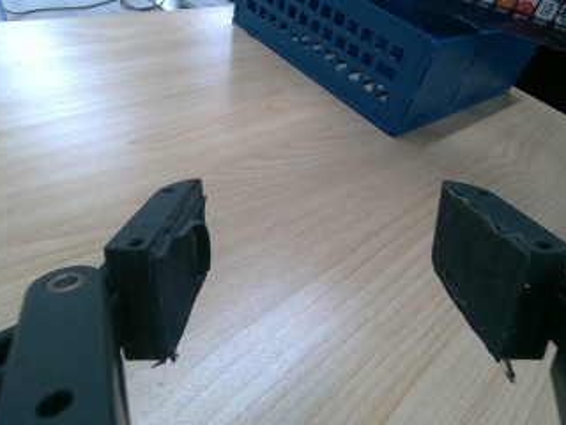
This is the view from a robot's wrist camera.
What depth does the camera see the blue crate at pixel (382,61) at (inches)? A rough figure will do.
13
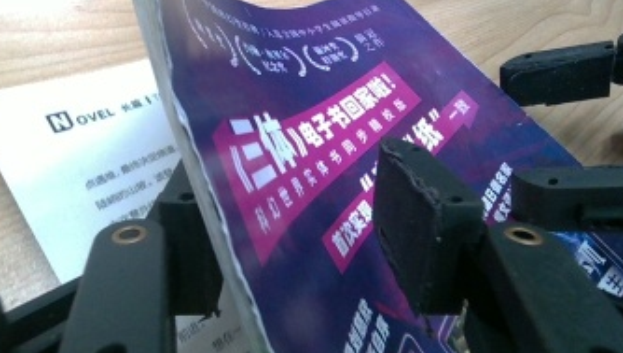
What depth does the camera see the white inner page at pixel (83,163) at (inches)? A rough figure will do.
5
